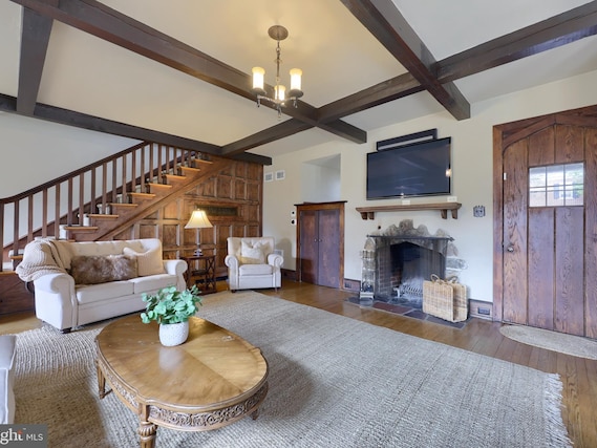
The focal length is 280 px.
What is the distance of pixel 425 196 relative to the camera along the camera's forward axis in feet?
13.2

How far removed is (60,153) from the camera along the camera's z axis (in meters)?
5.07

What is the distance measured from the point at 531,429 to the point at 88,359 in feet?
10.6

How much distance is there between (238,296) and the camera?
4439mm

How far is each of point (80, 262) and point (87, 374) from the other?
172cm

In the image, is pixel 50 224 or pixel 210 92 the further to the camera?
pixel 50 224

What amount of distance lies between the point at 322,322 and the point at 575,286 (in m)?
2.83

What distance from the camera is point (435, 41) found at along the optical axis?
2430mm

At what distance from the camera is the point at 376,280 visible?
4488 millimetres

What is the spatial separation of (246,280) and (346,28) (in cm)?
383

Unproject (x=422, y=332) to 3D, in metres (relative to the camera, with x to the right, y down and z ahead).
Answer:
(1.39, 1.21, 3.02)

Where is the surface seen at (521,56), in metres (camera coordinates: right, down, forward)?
(1.94, -1.46, 2.30)

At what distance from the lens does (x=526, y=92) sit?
10.5ft

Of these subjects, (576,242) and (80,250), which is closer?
(576,242)

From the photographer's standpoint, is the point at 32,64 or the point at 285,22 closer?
the point at 285,22

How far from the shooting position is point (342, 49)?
8.44 ft

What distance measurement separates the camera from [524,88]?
10.5 ft

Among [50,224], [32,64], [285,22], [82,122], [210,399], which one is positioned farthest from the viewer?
[50,224]

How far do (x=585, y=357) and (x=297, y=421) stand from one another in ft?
8.92

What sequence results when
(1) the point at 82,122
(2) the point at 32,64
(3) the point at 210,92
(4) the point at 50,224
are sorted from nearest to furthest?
(2) the point at 32,64 → (3) the point at 210,92 → (1) the point at 82,122 → (4) the point at 50,224

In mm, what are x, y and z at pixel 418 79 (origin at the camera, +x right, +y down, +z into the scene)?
(1191, -1436, 2680)

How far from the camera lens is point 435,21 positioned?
7.17ft

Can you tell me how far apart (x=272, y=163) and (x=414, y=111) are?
3590 mm
